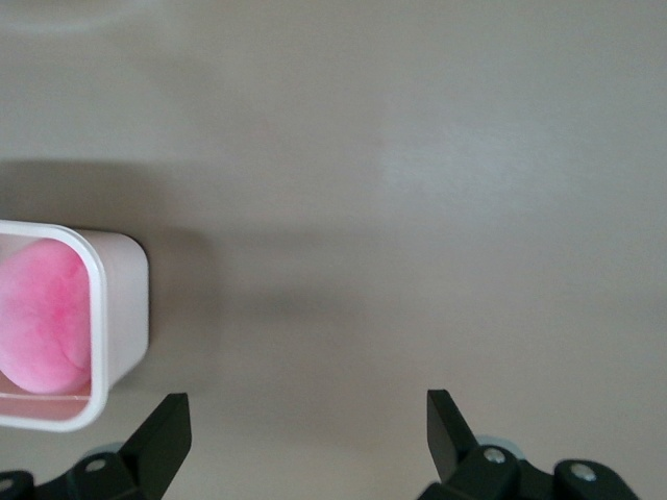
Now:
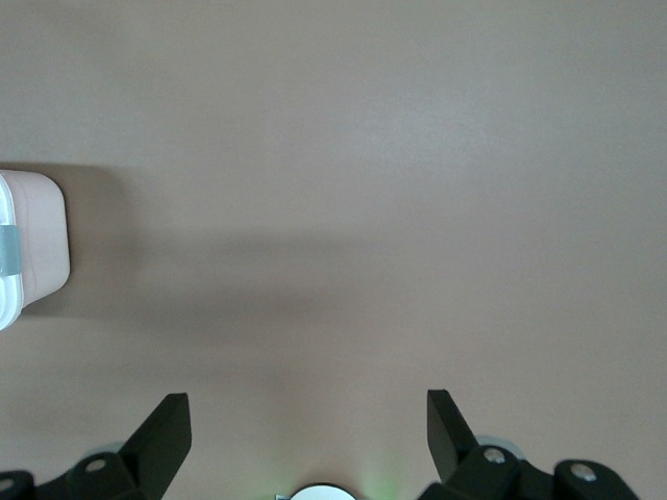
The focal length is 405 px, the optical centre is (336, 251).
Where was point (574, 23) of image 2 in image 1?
out of view
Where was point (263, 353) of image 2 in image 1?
[363, 438]
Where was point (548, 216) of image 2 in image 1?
out of view
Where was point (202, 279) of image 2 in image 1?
[298, 352]
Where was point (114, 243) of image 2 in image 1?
[198, 307]
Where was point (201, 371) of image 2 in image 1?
[290, 454]
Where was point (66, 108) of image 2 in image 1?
[153, 155]
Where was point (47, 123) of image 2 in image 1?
[131, 171]
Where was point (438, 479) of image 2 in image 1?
on the gripper
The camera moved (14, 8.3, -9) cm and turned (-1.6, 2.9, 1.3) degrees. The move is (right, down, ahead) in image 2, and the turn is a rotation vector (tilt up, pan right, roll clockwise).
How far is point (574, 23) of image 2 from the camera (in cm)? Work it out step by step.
In image 1: out of view, so can't triangulate
Depth by eye ~ 56.0 cm
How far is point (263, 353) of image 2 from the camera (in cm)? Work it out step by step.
In image 1: (363, 438)
Lens distortion: small
With the camera's turn undone = (363, 438) rotated by (1.6, -2.9, -1.3) degrees = (346, 424)
Shift in x = 346 - 263 = 83 px
Pixels from centre = 346 - 336 = 10 px
Depth = (focal length * move right - pixels from centre * move ahead) / shift = (405 * 14 - 10 * (-9)) / 83 = (5670 - (-90)) / 83 = 5760 / 83 = 69.4 cm
